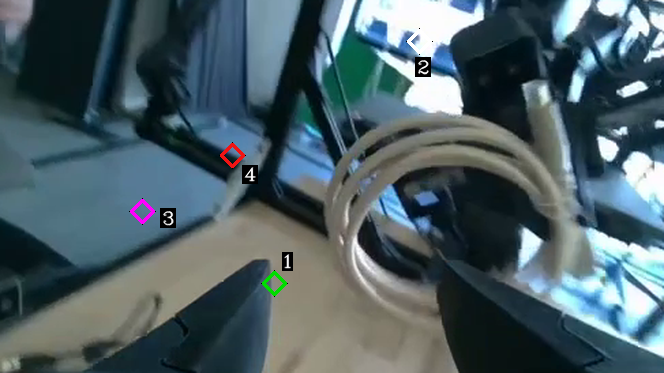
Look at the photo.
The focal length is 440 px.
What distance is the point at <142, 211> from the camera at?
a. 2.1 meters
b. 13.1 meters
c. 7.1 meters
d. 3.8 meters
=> a
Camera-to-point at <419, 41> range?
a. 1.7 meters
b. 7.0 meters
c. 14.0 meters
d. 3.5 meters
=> d
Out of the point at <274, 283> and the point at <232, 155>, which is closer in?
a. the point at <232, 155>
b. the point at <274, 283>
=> b
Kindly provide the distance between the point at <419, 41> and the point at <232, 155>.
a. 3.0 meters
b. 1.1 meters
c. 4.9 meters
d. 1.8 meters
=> a
